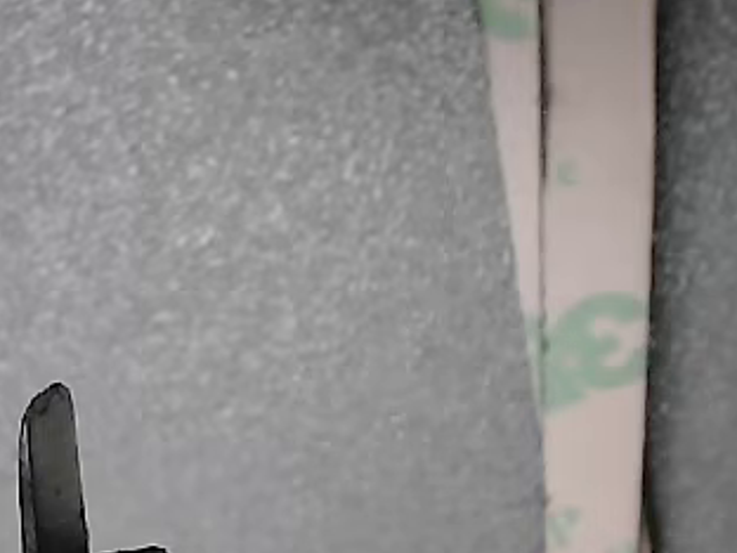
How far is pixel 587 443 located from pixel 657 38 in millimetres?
48

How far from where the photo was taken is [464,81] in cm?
17.1

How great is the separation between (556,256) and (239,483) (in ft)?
0.18

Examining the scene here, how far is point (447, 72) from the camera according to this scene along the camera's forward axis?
6.73 inches

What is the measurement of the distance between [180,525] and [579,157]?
7.5 centimetres

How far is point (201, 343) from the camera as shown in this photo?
0.19 meters

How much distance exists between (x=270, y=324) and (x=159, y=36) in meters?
0.04

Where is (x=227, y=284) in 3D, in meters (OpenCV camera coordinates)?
(-0.016, 0.001, 0.187)

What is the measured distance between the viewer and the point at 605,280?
0.563 feet

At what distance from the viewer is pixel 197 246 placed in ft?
0.60

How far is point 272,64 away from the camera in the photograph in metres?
0.17

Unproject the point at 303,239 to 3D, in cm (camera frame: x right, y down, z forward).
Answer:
(-0.7, -0.4, 18.3)

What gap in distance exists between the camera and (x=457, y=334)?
7.45 inches

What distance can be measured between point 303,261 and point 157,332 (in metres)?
0.02

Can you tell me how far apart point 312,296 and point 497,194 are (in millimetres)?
25

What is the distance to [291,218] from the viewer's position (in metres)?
0.18

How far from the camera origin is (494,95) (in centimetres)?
16.7

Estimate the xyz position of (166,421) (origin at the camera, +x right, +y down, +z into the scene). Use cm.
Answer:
(-2.4, 1.8, 19.7)
